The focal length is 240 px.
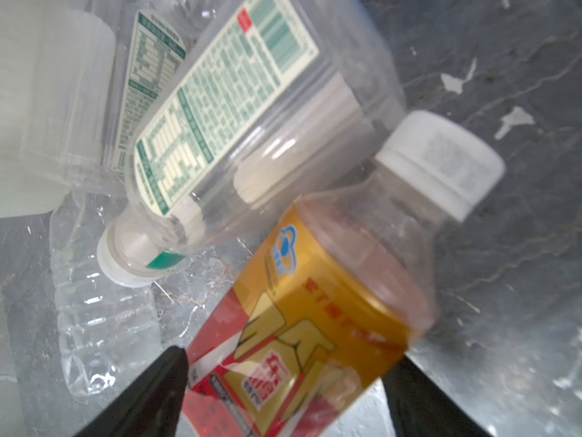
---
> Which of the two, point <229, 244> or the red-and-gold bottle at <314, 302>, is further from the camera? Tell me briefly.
Point <229, 244>, I'd say.
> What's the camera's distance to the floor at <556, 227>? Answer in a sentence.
It's 8.6 cm away.
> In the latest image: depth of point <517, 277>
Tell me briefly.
Somewhere near 9.1 cm.
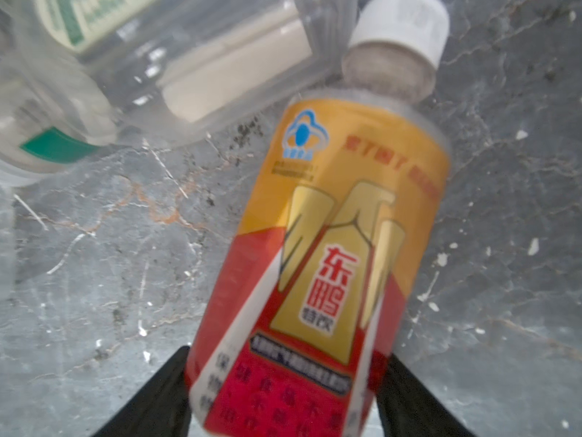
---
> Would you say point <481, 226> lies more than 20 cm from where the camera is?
no
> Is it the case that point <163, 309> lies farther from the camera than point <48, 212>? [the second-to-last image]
no
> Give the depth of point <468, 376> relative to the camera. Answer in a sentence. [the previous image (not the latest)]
I'd estimate 10.1 cm.
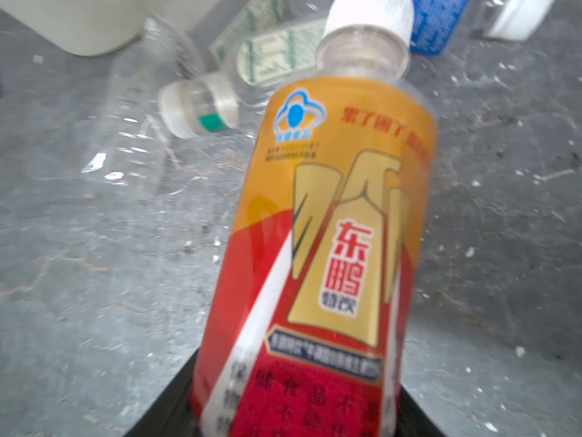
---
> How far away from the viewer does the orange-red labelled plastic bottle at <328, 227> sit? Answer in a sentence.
The orange-red labelled plastic bottle at <328, 227> sits about 5.7 cm away.
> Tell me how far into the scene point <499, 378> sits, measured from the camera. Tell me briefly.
Close to 15.8 cm.
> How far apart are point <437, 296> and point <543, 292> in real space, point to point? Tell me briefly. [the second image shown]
About 4.2 cm, straight-line.
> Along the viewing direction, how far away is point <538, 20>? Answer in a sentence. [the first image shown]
Point <538, 20> sits about 8.4 cm away.
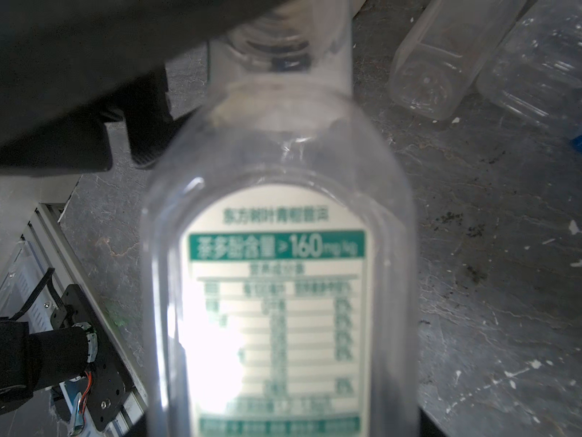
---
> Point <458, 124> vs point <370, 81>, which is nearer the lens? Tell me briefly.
Going with point <458, 124>.
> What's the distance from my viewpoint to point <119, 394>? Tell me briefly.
Looks like 30.1 cm.
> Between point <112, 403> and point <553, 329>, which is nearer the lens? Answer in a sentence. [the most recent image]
That would be point <553, 329>.
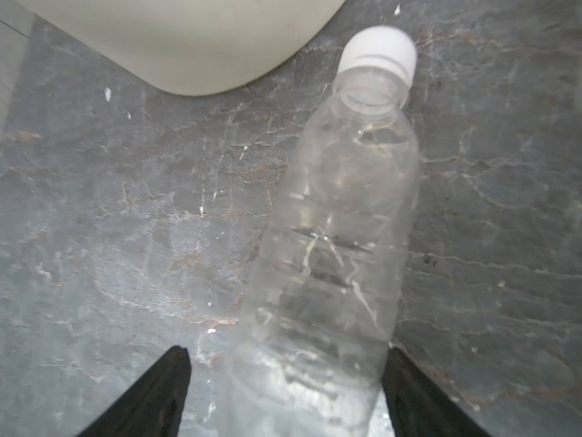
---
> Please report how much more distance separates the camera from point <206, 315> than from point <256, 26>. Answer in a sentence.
Point <206, 315> is farther by 3.1 cm.
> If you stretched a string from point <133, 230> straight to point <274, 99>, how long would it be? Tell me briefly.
Roughly 12.9 cm in a straight line.
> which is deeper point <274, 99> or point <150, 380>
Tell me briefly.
Farther: point <274, 99>
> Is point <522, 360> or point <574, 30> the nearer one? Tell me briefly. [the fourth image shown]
Should be point <574, 30>.
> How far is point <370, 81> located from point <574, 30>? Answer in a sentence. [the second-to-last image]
That's roughly 14.1 cm.
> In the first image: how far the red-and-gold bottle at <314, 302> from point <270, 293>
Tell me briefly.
~1.4 cm
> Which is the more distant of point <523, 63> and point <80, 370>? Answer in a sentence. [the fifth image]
Point <80, 370> is more distant.
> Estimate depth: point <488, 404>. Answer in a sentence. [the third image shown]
The depth is 15.7 cm.
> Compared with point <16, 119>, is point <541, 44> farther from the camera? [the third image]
no
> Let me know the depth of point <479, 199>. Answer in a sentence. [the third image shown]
The camera is 17.3 cm from point <479, 199>.
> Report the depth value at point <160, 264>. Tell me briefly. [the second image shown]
12.9 cm, roughly.
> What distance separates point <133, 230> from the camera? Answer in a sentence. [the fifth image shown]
The camera is 17.2 cm from point <133, 230>.
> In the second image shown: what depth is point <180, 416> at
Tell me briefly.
About 7.5 cm.
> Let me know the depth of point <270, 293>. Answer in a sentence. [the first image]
Its depth is about 7.3 cm.
